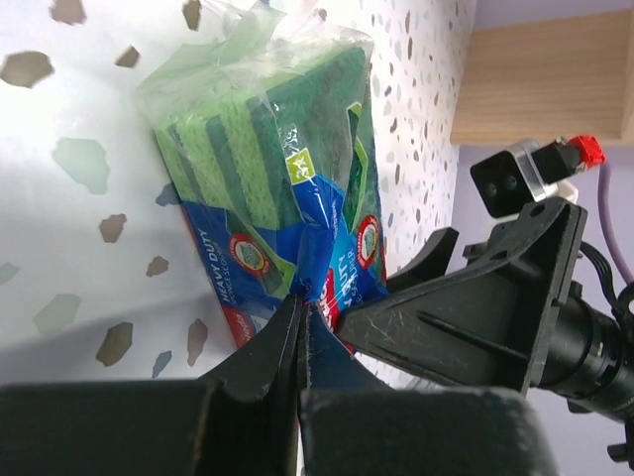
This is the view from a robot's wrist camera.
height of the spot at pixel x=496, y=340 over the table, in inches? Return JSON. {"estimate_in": 4.6}
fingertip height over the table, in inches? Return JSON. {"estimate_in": 2.0}
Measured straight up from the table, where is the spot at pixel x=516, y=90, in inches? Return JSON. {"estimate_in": 3.1}
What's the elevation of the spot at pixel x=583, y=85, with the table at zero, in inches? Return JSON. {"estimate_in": 6.1}
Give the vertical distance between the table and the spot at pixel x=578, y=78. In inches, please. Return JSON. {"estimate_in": 5.9}
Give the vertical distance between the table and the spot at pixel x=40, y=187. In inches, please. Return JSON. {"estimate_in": 0.0}
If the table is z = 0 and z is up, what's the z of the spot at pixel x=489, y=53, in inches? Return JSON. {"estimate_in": 1.2}
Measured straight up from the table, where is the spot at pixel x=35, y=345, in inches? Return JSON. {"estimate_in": 0.0}
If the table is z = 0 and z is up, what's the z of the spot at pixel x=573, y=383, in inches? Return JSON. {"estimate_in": 6.1}
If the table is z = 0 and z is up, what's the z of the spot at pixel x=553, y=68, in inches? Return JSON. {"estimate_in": 4.7}
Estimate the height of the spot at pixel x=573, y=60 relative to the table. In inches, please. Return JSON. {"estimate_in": 5.6}
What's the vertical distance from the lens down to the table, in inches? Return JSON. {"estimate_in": 5.0}
